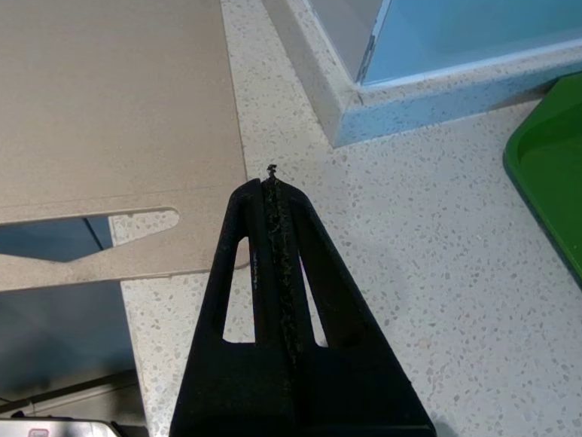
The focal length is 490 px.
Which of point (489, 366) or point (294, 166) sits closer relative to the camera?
point (489, 366)

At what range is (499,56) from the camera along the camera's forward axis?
35.2 cm

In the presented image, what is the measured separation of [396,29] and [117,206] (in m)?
0.199

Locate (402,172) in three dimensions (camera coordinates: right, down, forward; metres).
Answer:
(0.075, -0.032, 0.349)

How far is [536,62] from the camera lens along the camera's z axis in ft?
1.192

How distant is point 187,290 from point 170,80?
0.497ft

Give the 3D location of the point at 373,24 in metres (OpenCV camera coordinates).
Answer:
(0.047, -0.112, 0.288)

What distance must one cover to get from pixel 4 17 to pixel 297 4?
229 mm

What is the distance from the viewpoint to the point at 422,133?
14.45 inches

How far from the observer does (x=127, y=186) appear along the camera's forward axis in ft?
0.985

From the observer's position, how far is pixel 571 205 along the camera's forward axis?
14.10 inches

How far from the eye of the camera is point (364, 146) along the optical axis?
35.6cm

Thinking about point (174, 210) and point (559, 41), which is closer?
point (174, 210)

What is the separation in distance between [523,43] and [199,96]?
0.725ft

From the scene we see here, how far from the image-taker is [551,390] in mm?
293

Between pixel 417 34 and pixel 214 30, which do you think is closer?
pixel 417 34

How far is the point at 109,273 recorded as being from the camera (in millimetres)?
286

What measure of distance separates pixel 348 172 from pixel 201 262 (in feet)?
0.395

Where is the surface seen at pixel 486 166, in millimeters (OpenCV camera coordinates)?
(135, -37, 361)

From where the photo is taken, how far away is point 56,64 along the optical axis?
1.090 ft

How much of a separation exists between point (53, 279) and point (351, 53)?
23.8cm
